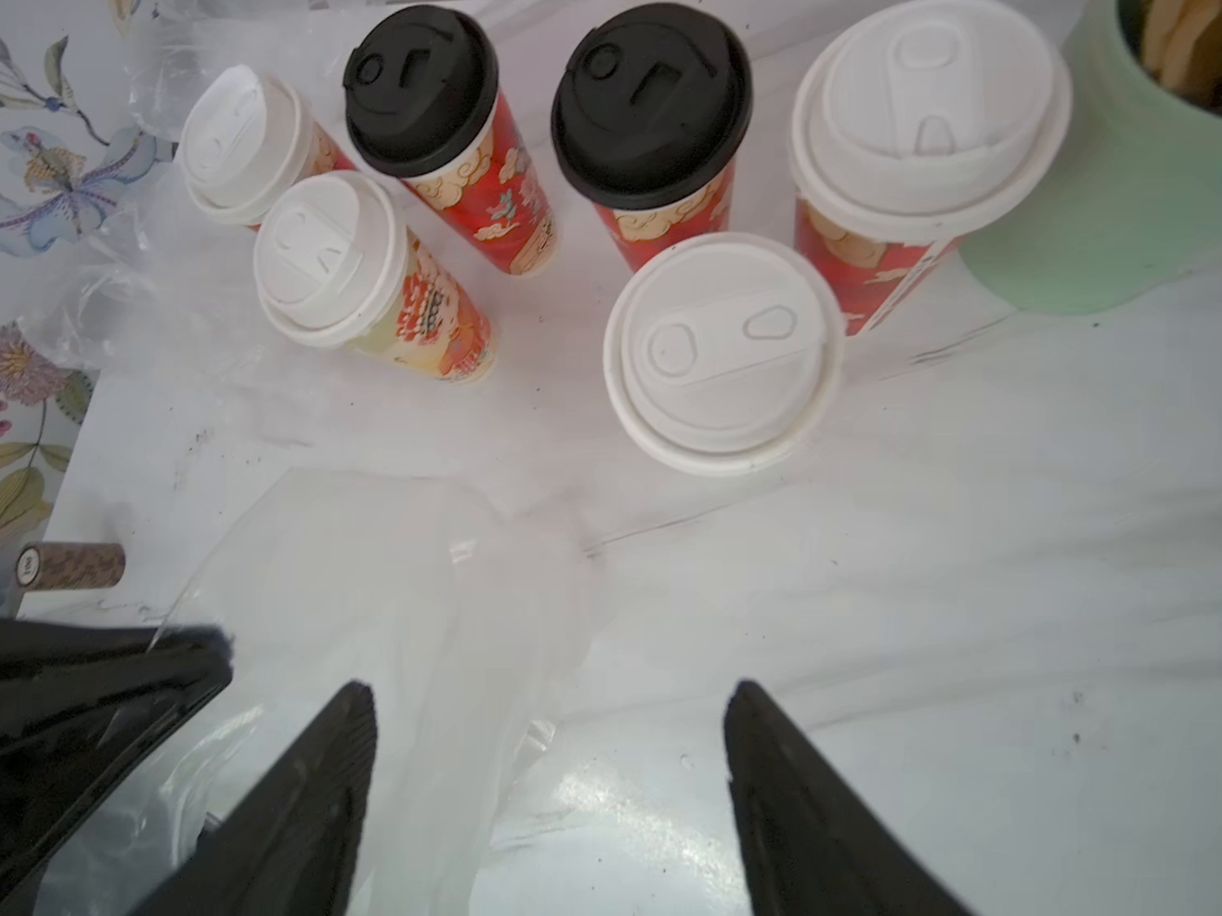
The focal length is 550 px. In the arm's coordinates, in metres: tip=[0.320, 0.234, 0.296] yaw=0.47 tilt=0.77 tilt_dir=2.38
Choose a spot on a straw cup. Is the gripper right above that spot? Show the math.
Straw cup: pixel (1138, 191)
Going straight down, the gripper lands at: (686, 604)
Offset right in the picture ≈ 0.200 m
Offset up in the picture ≈ 0.163 m
Picture right, in the arm's axes = (cos(yaw), sin(yaw)) = (cos(0.47), sin(0.47)) = (0.892, 0.453)
Picture up, in the arm's axes = (-sin(yaw), cos(yaw)) = (-0.453, 0.892)
Move = offset right × picture right + offset up × picture up = 0.200 × (0.892, 0.453) + 0.163 × (-0.453, 0.892) = (0.105, 0.236) m
New position = tip + move = (0.320, 0.234) + (0.105, 0.236) = (0.425, 0.470) m
Length of the move = √(0.105² + 0.236²) = 0.258 m
Lined up (within 0.02 m)? 0.258 ≥ 0.02, so no
